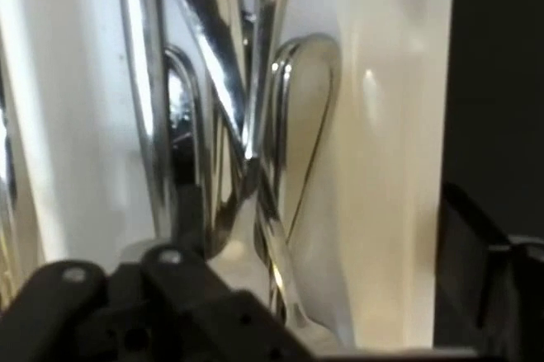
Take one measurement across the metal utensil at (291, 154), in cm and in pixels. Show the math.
Actual size ≈ 5.5 cm
Edge pixels: (282, 222), (309, 35)
Size in pixels = √((309 - 282)² + (222 - 35)²) = 189 px
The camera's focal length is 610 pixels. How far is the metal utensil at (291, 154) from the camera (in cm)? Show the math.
Depth = focal length · actual size / size in pixels = 610 · 5.5 / 189 = 17.8 cm
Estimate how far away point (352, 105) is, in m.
0.17
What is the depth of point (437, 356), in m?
0.10
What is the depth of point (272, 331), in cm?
9.2
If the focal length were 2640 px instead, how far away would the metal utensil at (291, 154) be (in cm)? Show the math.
Depth = focal length · actual size / size in pixels = 2640 · 5.5 / 189 = 76.8 cm
